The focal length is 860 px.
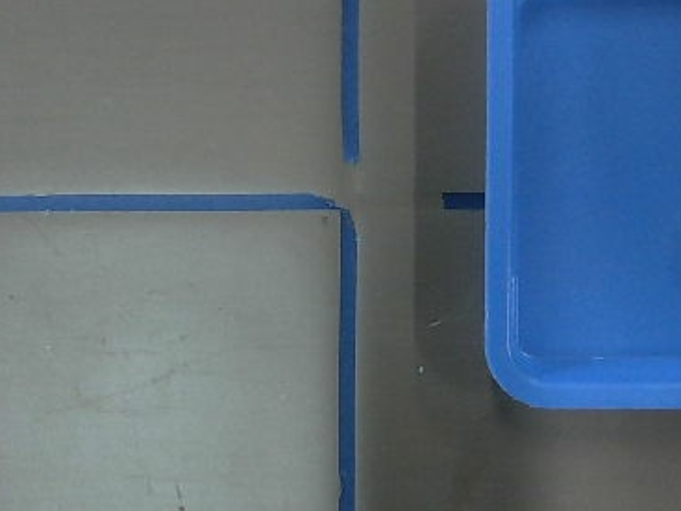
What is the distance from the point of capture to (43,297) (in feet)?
1.709

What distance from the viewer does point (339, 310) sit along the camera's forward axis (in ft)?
1.737

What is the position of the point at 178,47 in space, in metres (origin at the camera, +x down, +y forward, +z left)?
(-0.126, 0.517, 0.098)

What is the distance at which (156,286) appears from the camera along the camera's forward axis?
524 millimetres

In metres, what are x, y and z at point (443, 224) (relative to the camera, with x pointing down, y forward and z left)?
(-0.018, 0.529, -0.062)

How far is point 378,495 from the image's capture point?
0.537 m

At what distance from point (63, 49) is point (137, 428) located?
0.239 metres

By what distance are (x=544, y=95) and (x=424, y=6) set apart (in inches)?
3.49

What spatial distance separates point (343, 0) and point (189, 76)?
0.102m

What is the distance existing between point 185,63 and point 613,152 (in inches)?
10.26

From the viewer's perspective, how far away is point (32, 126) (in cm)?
51.5

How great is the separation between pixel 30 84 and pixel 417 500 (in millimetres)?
351

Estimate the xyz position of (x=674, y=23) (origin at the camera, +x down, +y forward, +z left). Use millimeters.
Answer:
(-135, 527, -194)

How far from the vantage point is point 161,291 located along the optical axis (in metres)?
0.524

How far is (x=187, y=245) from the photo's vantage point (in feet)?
1.717

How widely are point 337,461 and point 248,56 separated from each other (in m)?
0.255

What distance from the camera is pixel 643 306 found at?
1.758ft

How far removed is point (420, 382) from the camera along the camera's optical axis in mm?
534
